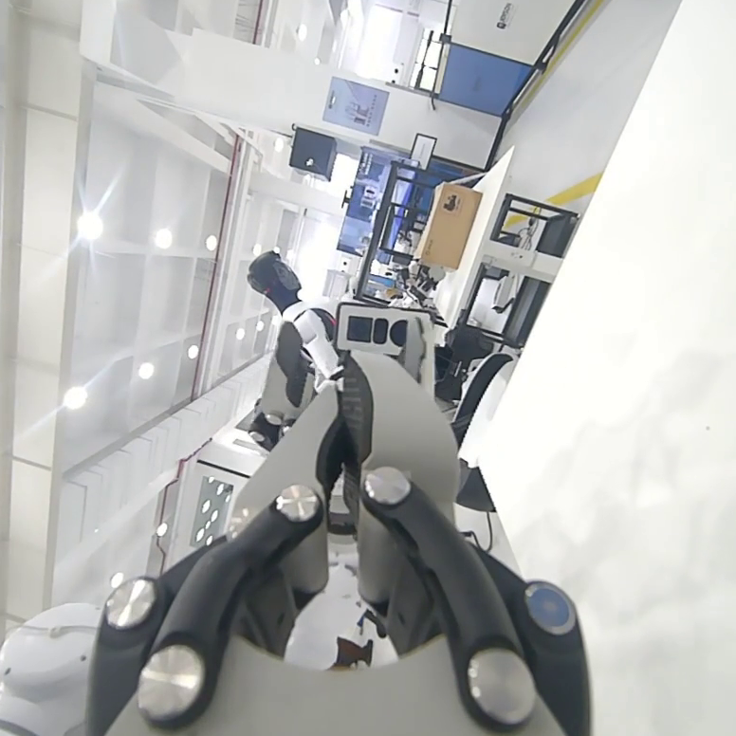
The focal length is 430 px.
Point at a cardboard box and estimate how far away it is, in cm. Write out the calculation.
Position in the image: (452, 213)
Endpoints: (436, 265), (460, 185)
Size in the image = sqrt((460 - 436)^2 + (265 - 185)^2) = 84 px
Actual size: about 32.6 cm
Depth = focal length * actual size / size in the image = 430 * 32.6 / 84 = 166.9 cm
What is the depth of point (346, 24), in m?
4.883
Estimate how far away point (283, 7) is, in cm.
419.3
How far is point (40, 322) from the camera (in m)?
3.119
